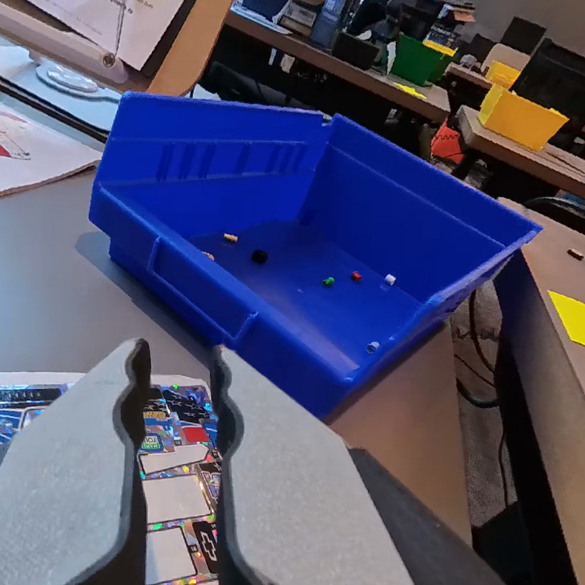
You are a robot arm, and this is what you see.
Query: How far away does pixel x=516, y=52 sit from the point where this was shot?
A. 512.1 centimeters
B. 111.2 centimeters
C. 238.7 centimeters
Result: A.
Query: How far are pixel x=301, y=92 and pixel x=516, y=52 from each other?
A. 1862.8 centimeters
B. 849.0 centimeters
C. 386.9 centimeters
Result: C.
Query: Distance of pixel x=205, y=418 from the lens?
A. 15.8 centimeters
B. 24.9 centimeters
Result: B.
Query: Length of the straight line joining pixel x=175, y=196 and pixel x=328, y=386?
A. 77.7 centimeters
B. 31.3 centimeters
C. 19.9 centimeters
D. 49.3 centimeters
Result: C.
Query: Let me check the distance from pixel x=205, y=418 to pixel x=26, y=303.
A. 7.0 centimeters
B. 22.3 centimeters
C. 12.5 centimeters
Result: C.
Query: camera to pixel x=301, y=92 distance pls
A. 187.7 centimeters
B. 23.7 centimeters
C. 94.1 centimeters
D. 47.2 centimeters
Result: A.
